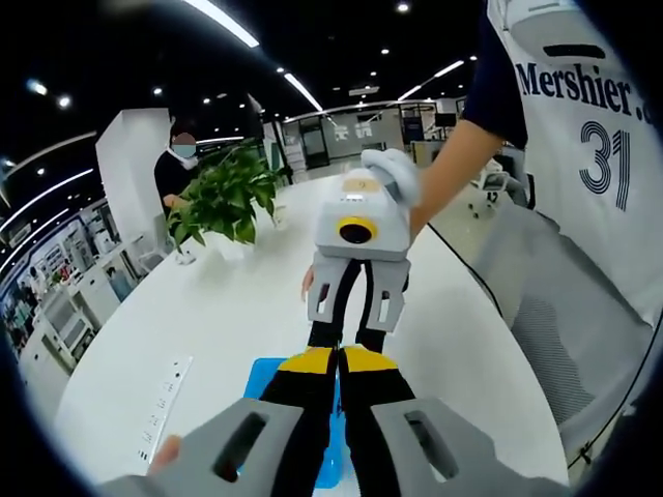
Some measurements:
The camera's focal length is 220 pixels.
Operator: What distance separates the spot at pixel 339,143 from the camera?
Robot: Around 530.0 centimeters.
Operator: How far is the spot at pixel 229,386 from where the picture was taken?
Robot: Around 26.8 centimeters.
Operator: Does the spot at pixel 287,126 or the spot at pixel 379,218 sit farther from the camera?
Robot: The spot at pixel 287,126.
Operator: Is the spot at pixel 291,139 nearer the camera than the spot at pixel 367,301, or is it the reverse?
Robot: The spot at pixel 367,301.
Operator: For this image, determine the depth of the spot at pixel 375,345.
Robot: Around 15.6 centimeters.
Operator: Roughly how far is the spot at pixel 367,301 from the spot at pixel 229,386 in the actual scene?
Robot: Around 27.7 centimeters.
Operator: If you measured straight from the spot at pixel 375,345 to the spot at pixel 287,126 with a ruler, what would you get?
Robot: Around 607.1 centimeters.
